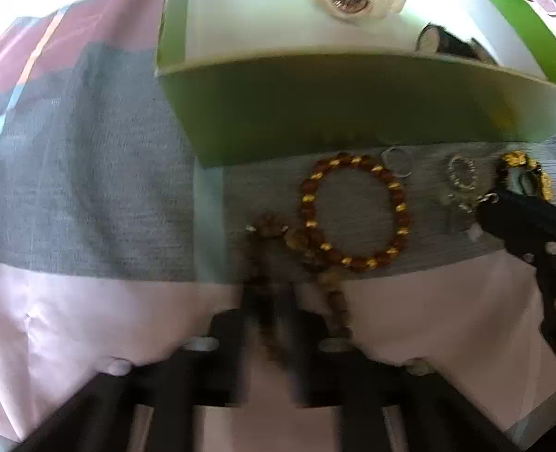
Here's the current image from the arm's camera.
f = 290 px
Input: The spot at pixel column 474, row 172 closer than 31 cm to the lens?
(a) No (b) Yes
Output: b
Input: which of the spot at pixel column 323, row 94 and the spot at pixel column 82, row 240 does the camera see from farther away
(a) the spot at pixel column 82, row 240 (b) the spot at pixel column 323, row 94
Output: a
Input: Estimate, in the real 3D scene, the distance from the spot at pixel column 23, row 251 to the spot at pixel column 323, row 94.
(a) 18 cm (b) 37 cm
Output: a
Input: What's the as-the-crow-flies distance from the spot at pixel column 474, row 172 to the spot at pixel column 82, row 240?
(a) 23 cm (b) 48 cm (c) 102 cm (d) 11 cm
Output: a
